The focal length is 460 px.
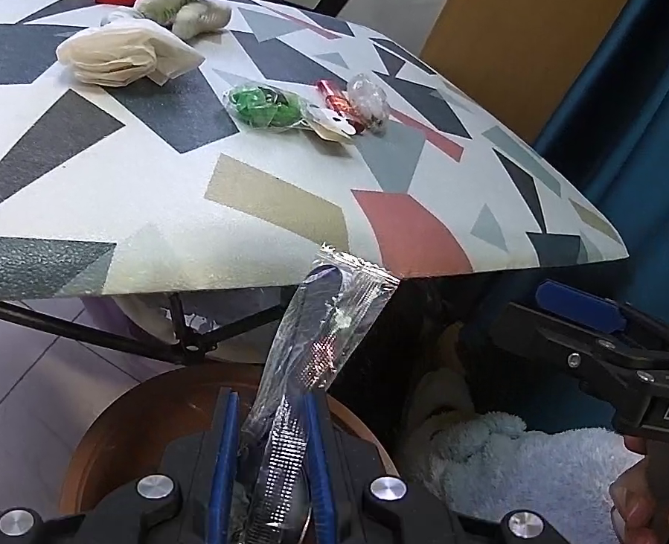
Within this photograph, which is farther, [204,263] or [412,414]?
[412,414]

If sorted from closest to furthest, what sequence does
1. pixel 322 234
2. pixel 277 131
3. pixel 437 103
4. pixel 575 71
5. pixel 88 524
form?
pixel 88 524
pixel 322 234
pixel 277 131
pixel 437 103
pixel 575 71

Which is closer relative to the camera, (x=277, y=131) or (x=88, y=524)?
(x=88, y=524)

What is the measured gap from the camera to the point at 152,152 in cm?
24.6

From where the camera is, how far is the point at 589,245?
457 millimetres

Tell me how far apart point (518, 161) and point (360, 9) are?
101.2 centimetres

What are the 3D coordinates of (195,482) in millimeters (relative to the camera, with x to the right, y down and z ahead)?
(-27, 42, 81)

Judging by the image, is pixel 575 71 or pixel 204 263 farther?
pixel 575 71

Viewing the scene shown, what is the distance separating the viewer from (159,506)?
0.227ft

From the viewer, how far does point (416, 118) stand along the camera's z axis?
0.474 m

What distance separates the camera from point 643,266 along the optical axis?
21.04 inches

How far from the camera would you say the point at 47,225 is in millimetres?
179

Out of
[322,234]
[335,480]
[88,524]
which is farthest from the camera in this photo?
[322,234]

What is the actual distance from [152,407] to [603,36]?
36.47 inches

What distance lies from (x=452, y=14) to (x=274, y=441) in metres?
0.867

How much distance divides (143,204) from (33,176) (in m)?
0.063

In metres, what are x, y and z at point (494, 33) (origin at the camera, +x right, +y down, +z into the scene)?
(0.318, -0.448, 0.752)

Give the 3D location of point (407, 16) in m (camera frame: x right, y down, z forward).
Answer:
(0.249, -0.786, 1.251)

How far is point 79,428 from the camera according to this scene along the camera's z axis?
21.99 inches

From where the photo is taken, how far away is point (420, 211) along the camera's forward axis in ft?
1.073

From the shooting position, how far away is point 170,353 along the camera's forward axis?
1.391 ft

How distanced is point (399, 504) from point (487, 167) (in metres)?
0.438

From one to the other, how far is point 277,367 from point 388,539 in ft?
0.256
